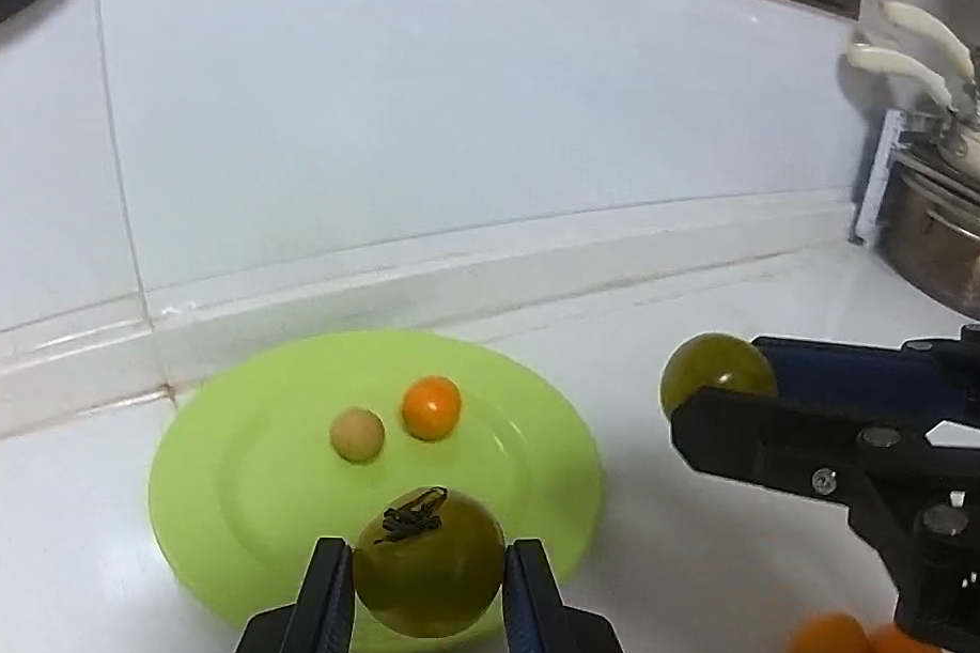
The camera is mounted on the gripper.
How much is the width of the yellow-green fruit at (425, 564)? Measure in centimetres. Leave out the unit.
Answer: 3
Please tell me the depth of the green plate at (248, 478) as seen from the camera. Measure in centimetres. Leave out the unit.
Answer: 32
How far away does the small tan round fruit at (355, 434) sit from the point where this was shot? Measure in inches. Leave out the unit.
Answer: 13
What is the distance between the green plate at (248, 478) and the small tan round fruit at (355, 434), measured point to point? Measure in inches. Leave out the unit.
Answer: 2
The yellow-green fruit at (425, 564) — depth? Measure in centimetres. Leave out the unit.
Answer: 12
